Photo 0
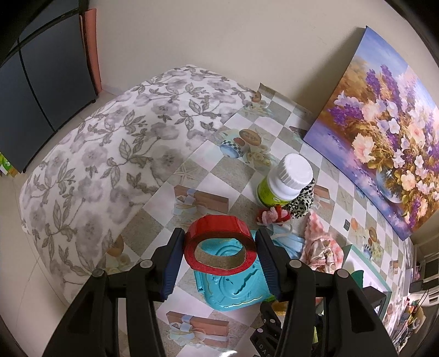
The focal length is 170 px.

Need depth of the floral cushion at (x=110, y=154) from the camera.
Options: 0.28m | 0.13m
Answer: 0.28m
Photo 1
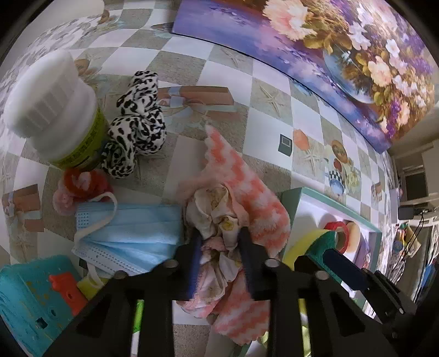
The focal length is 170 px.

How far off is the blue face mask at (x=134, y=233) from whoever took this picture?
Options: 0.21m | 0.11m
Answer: 0.11m
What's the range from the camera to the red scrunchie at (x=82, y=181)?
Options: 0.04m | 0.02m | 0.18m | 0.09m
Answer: 0.09m
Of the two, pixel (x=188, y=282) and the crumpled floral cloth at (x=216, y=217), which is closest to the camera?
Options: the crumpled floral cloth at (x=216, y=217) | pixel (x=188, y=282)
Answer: pixel (x=188, y=282)
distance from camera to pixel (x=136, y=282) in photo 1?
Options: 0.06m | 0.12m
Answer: 0.06m
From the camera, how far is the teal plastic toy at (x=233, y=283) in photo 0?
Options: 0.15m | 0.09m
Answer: 0.15m
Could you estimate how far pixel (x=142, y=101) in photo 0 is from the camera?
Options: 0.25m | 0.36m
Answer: 0.36m
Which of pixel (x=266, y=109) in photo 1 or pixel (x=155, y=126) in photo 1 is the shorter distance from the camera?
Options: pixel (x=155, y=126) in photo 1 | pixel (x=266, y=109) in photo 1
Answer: pixel (x=155, y=126) in photo 1
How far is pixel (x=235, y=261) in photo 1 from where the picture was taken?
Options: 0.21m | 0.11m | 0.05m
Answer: 0.11m
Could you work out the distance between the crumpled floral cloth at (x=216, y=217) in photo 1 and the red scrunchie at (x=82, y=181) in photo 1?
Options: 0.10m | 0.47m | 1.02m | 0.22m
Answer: 0.10m
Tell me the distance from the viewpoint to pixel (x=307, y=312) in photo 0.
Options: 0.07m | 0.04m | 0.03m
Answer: 0.04m
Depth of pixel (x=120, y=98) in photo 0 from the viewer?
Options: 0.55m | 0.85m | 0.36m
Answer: 0.36m
